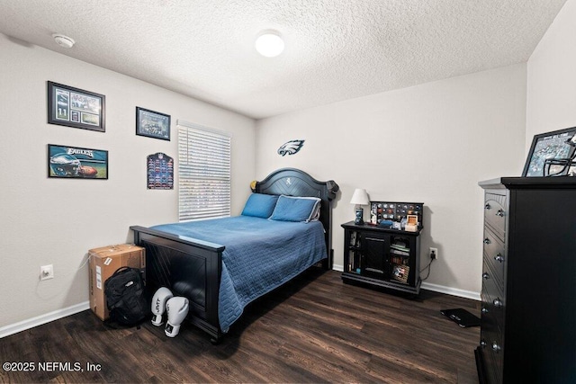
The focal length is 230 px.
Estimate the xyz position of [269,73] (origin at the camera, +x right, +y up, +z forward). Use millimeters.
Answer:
(-203, 1306, 2533)

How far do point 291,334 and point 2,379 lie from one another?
185cm

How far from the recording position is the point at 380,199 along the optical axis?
121 inches

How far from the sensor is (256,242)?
2152mm

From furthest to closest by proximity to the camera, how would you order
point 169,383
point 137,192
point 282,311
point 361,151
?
1. point 361,151
2. point 137,192
3. point 282,311
4. point 169,383

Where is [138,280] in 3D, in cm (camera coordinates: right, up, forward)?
(-138, -81, 212)

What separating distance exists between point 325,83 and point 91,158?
2.66m

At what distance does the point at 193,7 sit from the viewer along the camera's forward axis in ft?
5.24

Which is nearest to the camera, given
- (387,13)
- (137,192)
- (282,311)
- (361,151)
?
(387,13)

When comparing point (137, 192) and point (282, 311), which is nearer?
point (282, 311)

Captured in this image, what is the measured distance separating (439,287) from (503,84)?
2.28m

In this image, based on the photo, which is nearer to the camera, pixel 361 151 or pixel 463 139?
pixel 463 139

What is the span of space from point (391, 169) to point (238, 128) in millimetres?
2552

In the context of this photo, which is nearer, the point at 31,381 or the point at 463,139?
the point at 31,381

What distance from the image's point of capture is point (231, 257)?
1.86 metres

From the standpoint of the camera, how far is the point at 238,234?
2.35 meters

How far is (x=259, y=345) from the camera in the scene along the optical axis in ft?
5.71

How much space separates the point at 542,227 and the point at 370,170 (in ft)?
7.72

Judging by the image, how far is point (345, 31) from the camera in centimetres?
184

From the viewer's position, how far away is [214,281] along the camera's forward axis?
5.66 ft

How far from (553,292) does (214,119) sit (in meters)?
3.76

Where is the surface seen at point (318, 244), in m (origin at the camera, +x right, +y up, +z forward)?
(0.42, -0.72, 3.18)

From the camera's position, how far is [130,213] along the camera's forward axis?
262 cm
